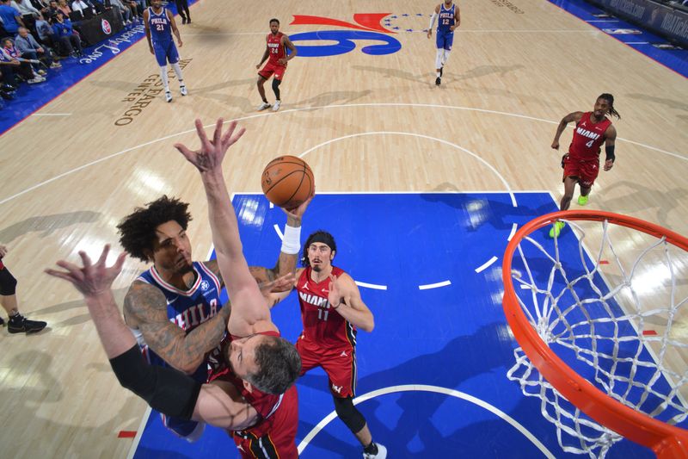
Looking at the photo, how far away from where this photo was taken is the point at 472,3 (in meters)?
16.2

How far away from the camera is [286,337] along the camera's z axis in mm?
4262

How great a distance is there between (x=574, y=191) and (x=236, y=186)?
5475 mm

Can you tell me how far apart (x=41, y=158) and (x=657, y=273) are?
32.3ft

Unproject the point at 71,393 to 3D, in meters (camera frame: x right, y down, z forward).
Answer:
(-2.62, 1.57, 3.86)

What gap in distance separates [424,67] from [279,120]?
15.3 feet

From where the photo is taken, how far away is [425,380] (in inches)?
154

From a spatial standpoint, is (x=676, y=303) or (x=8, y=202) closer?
(x=676, y=303)

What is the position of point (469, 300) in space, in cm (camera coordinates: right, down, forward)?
(147, 82, 466)

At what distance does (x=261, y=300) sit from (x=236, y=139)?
883 millimetres

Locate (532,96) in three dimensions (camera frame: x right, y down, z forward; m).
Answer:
(4.31, -3.04, 9.16)

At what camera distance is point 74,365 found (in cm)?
409

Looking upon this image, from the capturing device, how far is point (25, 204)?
20.6ft

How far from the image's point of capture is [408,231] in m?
5.62

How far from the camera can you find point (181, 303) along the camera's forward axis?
2627 mm

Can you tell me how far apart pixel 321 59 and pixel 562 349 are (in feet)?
32.4

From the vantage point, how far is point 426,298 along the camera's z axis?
185 inches

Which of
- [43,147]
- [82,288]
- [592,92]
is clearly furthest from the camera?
[592,92]

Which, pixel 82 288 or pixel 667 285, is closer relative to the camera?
pixel 82 288

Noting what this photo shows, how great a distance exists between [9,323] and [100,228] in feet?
5.61

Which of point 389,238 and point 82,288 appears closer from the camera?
point 82,288

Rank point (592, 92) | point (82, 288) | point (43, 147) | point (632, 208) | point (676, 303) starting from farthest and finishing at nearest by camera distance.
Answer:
point (592, 92), point (43, 147), point (632, 208), point (676, 303), point (82, 288)

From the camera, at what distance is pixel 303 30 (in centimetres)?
1347
